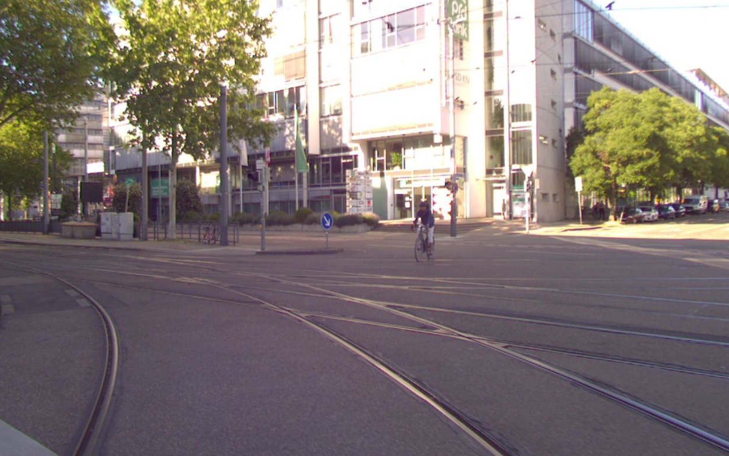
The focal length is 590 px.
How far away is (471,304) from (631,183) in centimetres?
4036

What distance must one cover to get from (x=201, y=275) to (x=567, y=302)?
10264mm

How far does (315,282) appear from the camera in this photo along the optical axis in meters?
14.6

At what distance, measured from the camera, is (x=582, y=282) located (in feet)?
45.8

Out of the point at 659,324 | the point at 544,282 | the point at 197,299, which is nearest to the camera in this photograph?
the point at 659,324

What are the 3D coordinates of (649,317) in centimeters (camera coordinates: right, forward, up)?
(426, 920, -130)

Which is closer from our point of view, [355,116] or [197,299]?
[197,299]

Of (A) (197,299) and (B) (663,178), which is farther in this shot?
(B) (663,178)

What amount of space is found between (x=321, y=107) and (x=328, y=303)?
4545 cm

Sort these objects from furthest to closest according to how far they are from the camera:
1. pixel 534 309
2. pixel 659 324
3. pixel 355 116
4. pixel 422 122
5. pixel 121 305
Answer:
pixel 355 116 → pixel 422 122 → pixel 121 305 → pixel 534 309 → pixel 659 324

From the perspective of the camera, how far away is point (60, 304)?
11.0m

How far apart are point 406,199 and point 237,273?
35.0 meters

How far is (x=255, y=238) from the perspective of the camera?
1797 inches

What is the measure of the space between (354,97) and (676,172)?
1194 inches

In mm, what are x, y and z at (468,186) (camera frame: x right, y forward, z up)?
(8173, 47119, 3265)

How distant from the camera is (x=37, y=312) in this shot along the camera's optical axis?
10.2 m

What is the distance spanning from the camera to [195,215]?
5330 cm

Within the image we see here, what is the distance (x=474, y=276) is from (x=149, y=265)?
12015 mm

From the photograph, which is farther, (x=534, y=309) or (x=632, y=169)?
(x=632, y=169)

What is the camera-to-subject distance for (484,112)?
49.4 meters

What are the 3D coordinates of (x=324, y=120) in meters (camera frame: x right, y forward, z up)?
(-3.81, 54.91, 9.86)

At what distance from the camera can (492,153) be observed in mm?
49622

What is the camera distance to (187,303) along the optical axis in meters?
10.9
